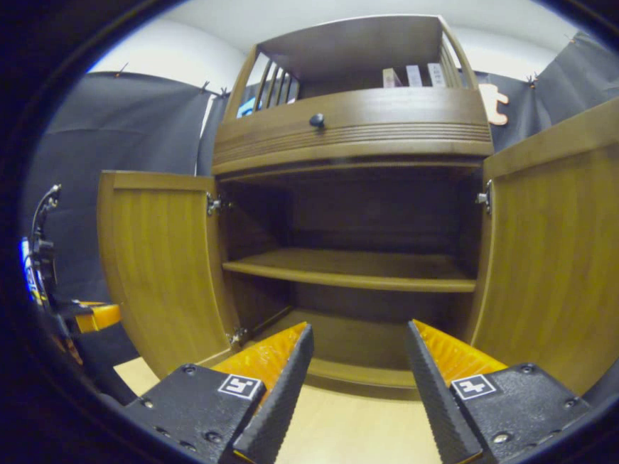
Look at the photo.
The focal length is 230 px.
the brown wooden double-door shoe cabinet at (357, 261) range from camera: 49.5 centimetres
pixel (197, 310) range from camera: 43.4 centimetres
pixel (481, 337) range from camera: 22.6 centimetres
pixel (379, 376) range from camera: 38.2 centimetres
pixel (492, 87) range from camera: 52.9 centimetres
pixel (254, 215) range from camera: 58.6 centimetres
